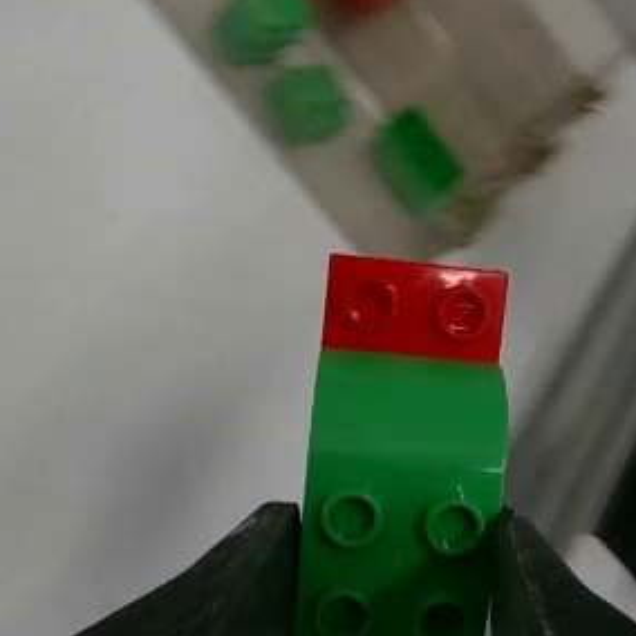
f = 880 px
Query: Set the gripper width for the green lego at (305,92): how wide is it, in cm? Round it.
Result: For the green lego at (305,92), the width is 4 cm.
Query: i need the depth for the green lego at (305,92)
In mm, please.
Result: Measured from the camera, the green lego at (305,92) is 414 mm away.
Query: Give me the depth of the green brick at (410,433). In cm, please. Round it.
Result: The camera is separated from the green brick at (410,433) by 14 cm.
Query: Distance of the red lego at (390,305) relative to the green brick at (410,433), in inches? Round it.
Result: Between the green brick at (410,433) and the red lego at (390,305), the distance is 1 in.
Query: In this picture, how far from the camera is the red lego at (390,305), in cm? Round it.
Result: The camera is separated from the red lego at (390,305) by 15 cm.
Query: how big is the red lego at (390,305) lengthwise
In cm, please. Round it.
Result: The overall length of the red lego at (390,305) works out to 3 cm.
